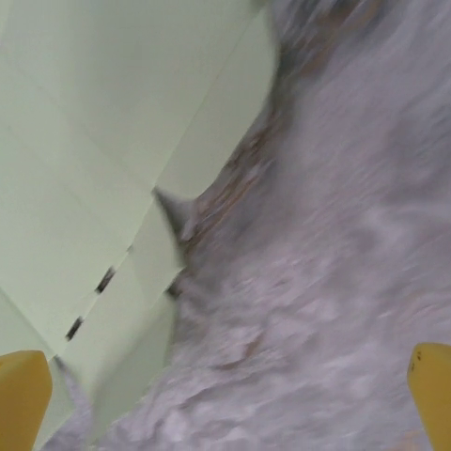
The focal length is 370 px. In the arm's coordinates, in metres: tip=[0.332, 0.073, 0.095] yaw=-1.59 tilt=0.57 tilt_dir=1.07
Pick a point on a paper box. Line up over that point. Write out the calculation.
Paper box: at (65, 169)
Where the gripper would land: (318, 275)
Gap right in the picture: about -0.152 m
Gap up in the picture: about 0.046 m
Picture right, in the arm's axes = (cos(yaw), sin(yaw)) = (cos(-1.59), sin(-1.59)) = (-0.019, -1.000)
Picture up, in the arm's axes = (-sin(yaw), cos(yaw)) = (1.000, -0.019)
Move = gap right * picture right + gap up * picture up = -0.152 * (-0.019, -1.000) + 0.046 * (1.000, -0.019) = (0.049, 0.151) m
New position = tip + move = (0.332, 0.073) + (0.049, 0.151) = (0.381, 0.224) m
Length of the move = sqrt(0.049^2 + 0.151^2) = 0.159 m
Lined up before moving (within 0.02 m)? 0.159 >= 0.02, so no
